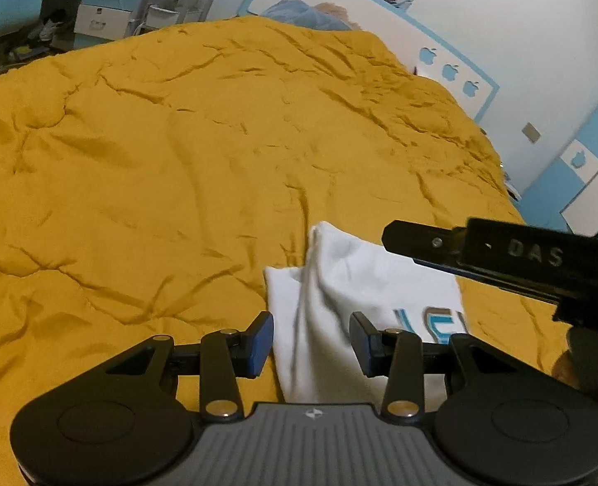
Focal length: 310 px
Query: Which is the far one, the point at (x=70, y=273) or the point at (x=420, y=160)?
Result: The point at (x=420, y=160).
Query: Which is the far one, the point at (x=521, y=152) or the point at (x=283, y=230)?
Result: The point at (x=521, y=152).
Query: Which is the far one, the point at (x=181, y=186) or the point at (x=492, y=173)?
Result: The point at (x=492, y=173).
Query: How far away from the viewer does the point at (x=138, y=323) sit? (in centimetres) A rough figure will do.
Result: 21 cm.
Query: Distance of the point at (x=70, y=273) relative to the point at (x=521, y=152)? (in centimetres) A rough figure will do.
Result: 247 cm.
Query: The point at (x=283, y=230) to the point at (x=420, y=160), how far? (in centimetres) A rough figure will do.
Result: 59 cm.
